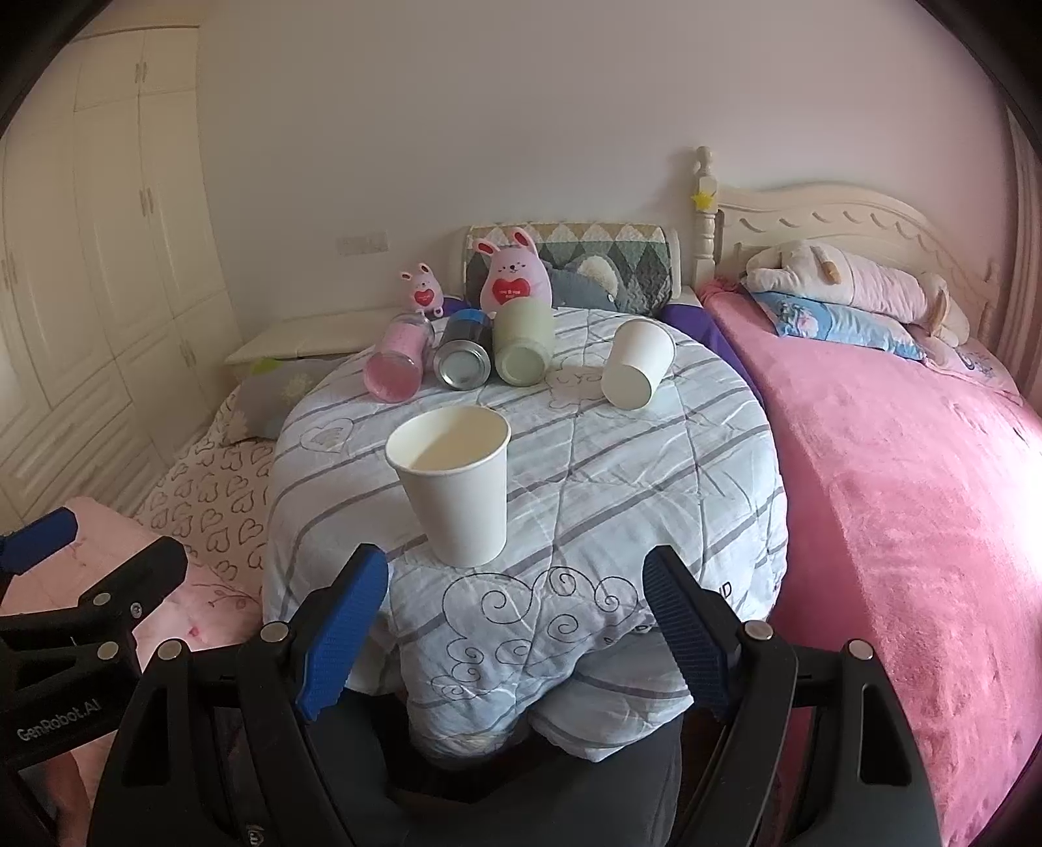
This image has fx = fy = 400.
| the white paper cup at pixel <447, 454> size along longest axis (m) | 0.10 |
